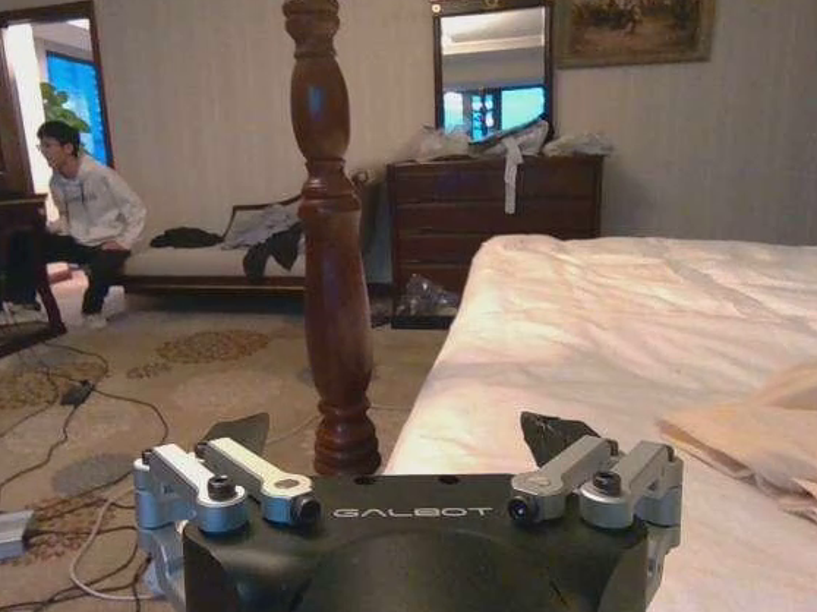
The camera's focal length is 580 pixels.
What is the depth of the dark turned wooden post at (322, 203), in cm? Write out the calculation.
Actual size ≈ 8.1 cm
Edge pixels: (300, 205), (357, 201)
Apparent size = √((357 - 300)² + (205 - 201)²) = 57 px
Depth = focal length × actual size / apparent size = 580 × 8.1 / 57 = 82.4 cm
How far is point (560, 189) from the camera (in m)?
3.128
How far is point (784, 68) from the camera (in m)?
3.191
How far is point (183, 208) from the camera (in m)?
4.228
